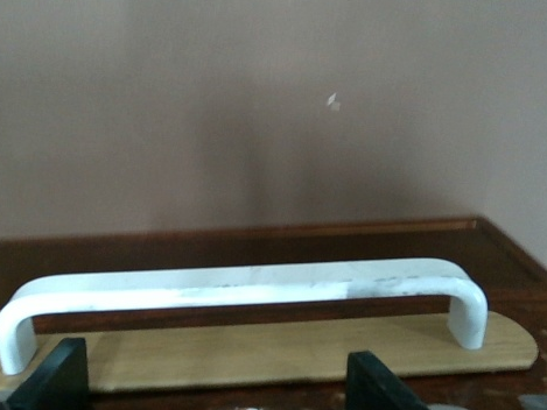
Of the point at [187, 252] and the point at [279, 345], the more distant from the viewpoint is the point at [187, 252].
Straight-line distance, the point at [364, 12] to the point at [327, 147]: 3 inches.
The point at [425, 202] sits 12 inches from the camera.
